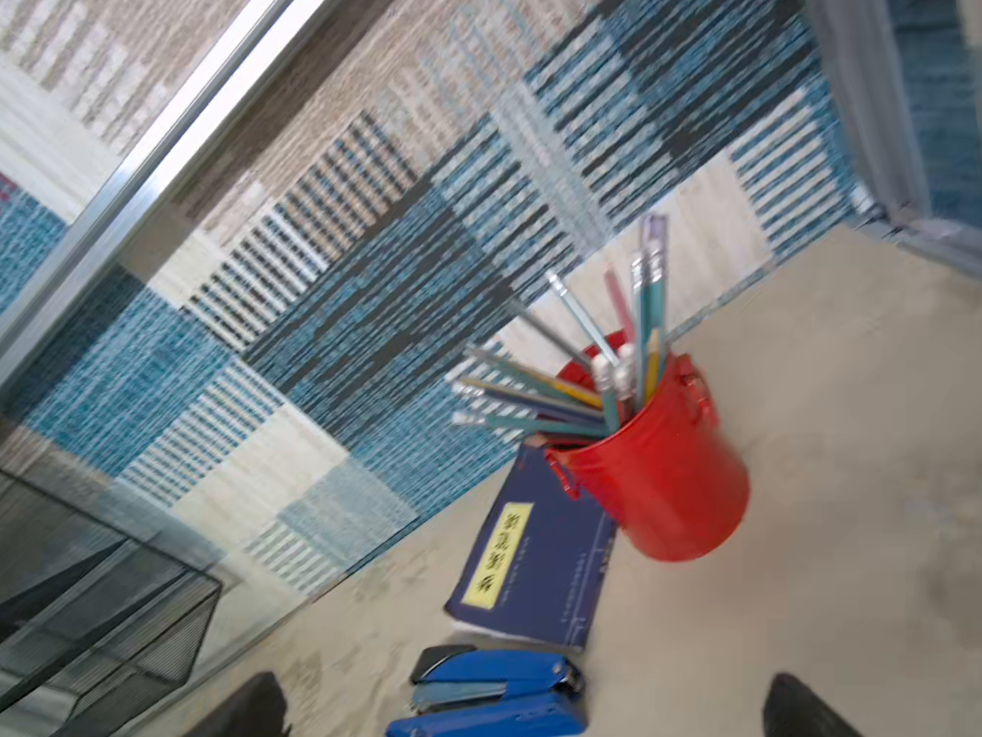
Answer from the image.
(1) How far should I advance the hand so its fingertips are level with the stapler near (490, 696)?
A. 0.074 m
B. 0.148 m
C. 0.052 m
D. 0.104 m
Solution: B.
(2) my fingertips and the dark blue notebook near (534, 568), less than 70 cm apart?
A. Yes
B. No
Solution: A.
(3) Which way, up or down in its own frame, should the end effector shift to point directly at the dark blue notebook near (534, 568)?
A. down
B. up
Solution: A.
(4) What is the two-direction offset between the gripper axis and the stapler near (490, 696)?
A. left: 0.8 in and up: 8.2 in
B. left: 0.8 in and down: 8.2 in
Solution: B.
